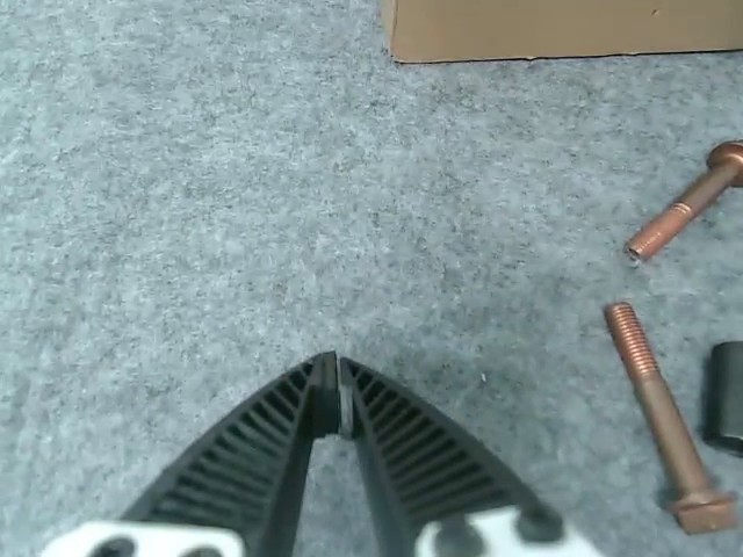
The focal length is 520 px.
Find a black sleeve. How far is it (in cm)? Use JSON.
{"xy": [727, 395], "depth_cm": 16.8}
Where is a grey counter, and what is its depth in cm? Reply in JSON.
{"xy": [175, 173], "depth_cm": 21.1}
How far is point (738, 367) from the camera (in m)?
0.171
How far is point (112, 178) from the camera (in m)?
0.208
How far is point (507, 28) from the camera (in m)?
0.234
